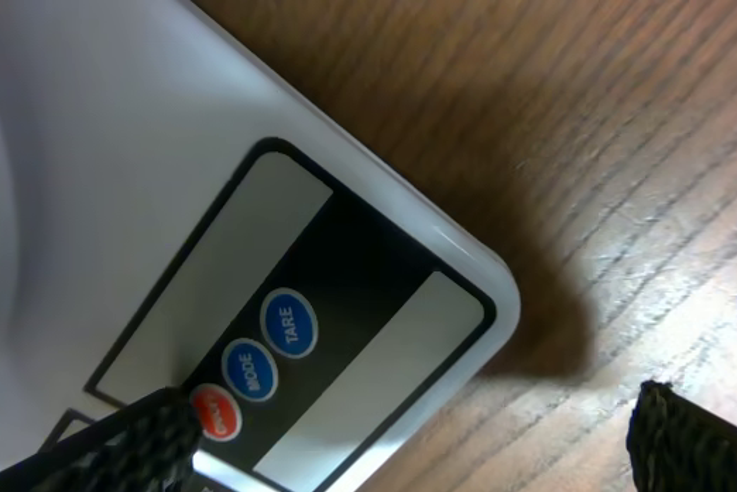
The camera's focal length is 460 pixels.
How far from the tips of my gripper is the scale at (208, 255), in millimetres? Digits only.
51
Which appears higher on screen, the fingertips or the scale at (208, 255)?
the scale at (208, 255)
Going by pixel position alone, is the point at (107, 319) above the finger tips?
yes
